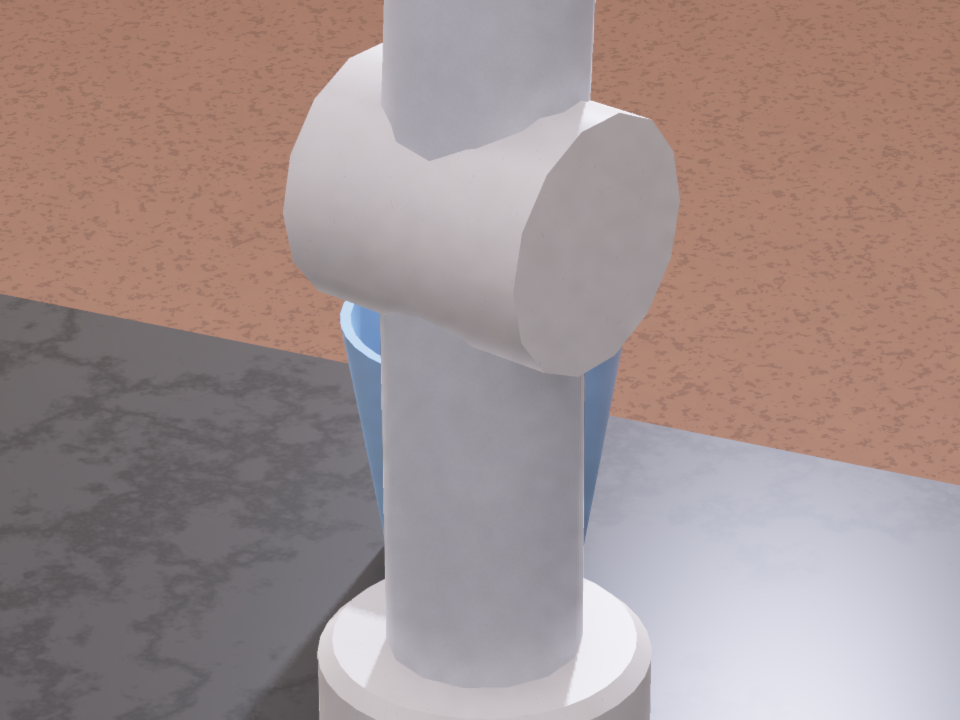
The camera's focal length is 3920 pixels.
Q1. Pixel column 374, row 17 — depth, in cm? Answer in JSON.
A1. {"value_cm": 380.8}

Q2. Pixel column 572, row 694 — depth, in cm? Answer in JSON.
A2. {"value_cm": 102.5}

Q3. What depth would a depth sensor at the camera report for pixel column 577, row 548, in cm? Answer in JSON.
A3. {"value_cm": 102.9}

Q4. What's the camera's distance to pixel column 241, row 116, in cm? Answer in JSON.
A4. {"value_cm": 360.0}

